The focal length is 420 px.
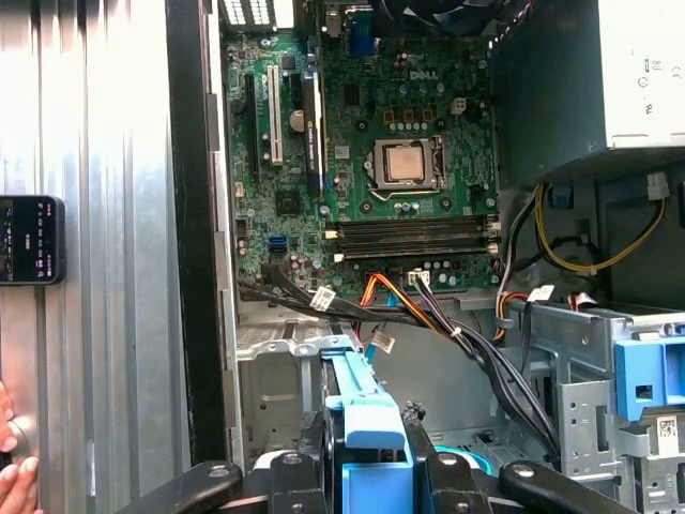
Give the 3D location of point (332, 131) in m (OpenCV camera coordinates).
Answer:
(-0.009, -0.121, 0.391)

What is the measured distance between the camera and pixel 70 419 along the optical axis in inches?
15.34

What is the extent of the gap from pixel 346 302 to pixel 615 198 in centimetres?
27.6

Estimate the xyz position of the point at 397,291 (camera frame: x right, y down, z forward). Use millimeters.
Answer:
(45, 25, 349)

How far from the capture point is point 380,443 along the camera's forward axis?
11.8 cm

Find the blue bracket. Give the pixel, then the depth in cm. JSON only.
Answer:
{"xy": [364, 411], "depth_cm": 13.1}

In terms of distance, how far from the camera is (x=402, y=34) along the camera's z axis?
1.167 ft

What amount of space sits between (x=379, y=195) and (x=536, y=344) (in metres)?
0.184

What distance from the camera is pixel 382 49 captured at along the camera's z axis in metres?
0.393

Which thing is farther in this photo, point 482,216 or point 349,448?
point 482,216

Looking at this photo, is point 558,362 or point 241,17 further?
point 241,17

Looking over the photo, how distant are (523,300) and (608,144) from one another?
15.3 cm

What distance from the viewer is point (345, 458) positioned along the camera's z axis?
0.396ft

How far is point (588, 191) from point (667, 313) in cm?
18.2

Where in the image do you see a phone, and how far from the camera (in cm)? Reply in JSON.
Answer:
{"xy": [31, 239], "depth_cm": 37.2}

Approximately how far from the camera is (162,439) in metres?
0.395

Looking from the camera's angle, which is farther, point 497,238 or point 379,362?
point 379,362

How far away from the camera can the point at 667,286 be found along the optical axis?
0.332 m

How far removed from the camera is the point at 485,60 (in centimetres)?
39.8
